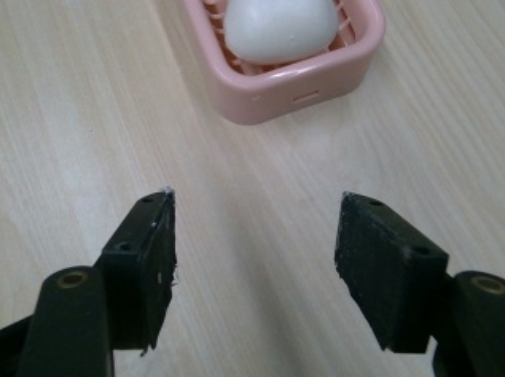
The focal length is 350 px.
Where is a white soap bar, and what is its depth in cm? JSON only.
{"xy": [281, 31], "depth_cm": 14.5}
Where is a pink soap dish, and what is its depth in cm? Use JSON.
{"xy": [257, 93], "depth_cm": 15.4}
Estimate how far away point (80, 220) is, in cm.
17.6
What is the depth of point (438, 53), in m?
0.187
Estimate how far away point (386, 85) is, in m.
0.184
